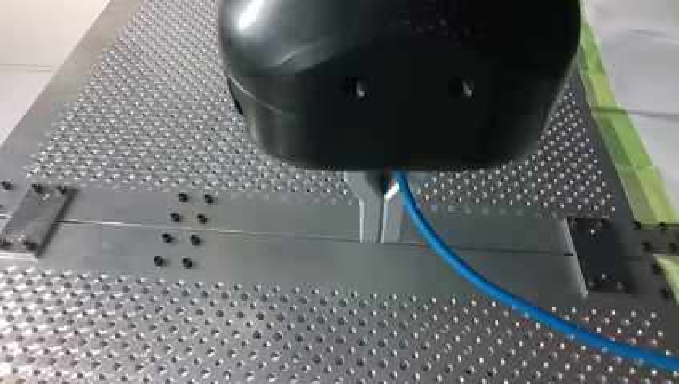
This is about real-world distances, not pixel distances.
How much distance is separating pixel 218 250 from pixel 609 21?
791mm

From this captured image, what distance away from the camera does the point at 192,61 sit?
756mm

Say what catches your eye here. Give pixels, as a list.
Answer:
- blue cable (471, 277)

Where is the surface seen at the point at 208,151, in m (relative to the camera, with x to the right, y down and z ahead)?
(-0.175, -0.072, 0.627)

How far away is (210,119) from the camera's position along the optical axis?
2.193 ft

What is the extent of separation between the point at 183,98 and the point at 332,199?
0.937ft

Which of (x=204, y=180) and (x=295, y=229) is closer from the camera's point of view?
(x=295, y=229)

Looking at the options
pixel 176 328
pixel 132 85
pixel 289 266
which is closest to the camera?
pixel 176 328

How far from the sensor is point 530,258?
0.53 m

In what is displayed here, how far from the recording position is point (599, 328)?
48.1cm

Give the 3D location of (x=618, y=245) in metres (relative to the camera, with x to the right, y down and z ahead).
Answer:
(0.304, 0.043, 0.541)

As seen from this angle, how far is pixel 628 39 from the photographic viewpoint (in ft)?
2.74

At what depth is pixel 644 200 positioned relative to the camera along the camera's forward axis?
58.9 cm

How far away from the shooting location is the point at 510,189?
596 millimetres

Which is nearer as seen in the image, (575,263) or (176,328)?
(176,328)

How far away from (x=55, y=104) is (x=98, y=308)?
0.35m

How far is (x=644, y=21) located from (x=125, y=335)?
0.97 metres

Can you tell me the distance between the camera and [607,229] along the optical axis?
0.55 m
